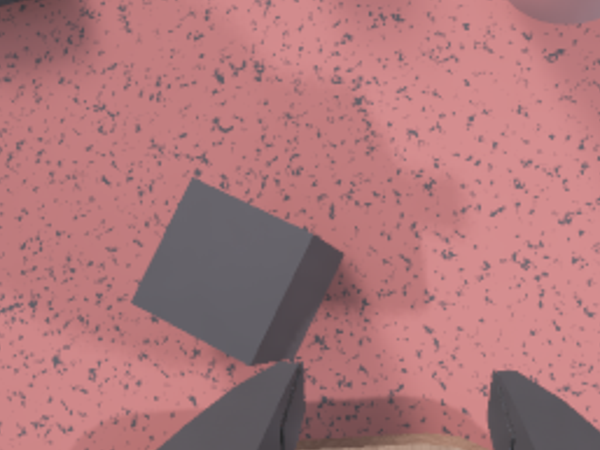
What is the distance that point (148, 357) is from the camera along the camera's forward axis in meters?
0.180

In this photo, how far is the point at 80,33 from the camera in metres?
0.211

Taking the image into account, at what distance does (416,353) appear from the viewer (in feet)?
0.510

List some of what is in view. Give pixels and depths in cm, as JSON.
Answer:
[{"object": "cube", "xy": [236, 276], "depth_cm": 13.8}]

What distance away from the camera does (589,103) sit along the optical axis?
154 mm

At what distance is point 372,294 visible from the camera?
6.40 inches

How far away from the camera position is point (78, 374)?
187 mm
